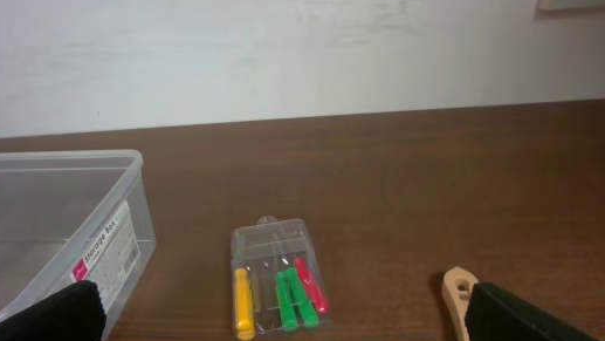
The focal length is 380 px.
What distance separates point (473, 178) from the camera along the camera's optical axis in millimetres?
441

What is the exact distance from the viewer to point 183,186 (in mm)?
461

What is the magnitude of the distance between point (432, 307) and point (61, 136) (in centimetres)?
62.4

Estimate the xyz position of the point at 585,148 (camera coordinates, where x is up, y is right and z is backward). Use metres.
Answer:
(0.028, 0.350, -0.484)

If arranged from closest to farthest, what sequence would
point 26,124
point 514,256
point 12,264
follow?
point 514,256 → point 12,264 → point 26,124

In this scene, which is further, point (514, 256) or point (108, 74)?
point (108, 74)

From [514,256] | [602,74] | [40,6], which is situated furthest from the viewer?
[602,74]

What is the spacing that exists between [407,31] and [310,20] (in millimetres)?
140

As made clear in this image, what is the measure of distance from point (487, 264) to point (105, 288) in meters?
0.30

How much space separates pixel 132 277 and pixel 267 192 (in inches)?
6.84

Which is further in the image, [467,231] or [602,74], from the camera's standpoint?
[602,74]

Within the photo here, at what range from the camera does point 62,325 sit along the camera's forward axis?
7.7 centimetres

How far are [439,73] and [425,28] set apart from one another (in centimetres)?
7.2

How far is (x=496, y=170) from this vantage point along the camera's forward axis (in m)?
0.45

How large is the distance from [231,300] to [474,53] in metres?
0.49

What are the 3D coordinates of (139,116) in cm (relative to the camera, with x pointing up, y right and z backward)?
(8.9, -27.0, -61.3)

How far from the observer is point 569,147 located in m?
0.49

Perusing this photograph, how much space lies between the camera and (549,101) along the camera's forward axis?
604mm

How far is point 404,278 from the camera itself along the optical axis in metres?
0.32

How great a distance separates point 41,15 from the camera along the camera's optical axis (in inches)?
20.75

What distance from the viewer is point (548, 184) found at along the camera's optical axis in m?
0.42

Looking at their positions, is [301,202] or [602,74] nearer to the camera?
[301,202]

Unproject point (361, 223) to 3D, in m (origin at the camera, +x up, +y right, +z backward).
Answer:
(-0.052, 0.058, -0.384)
